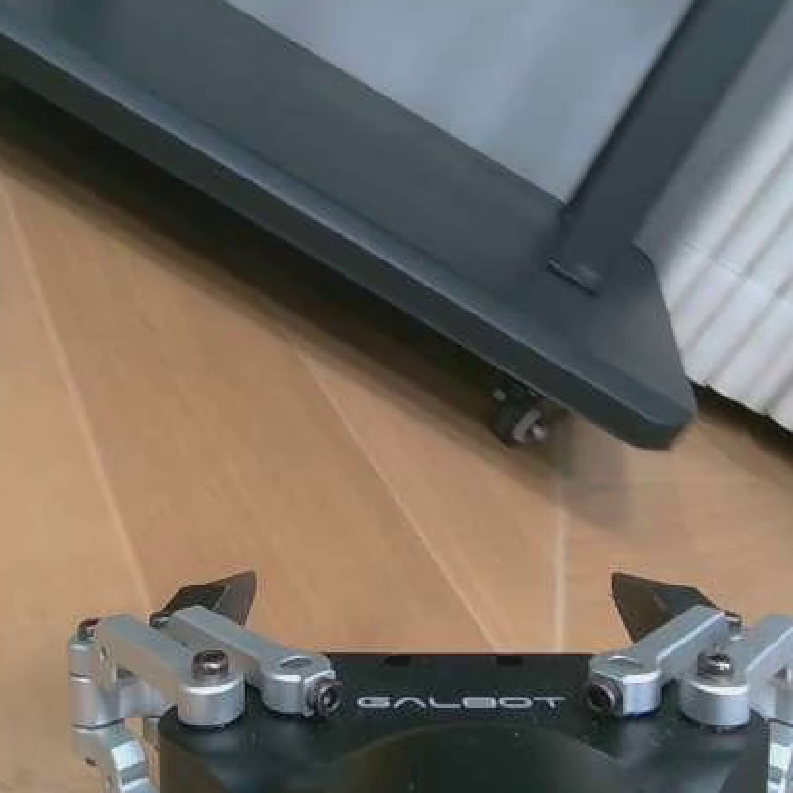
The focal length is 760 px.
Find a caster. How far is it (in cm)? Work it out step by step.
Position in the image: (519, 419)
Opposite edges: (493, 411), (553, 416)
Size in the image = √((553 - 493)² + (416 - 411)²) = 60 px
Physical size ≈ 3.6 cm
Depth = focal length · physical size / size in the image = 760 · 3.6 / 60 = 45.6 cm
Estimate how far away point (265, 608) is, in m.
0.278
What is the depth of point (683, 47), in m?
0.450
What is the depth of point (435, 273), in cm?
39.9
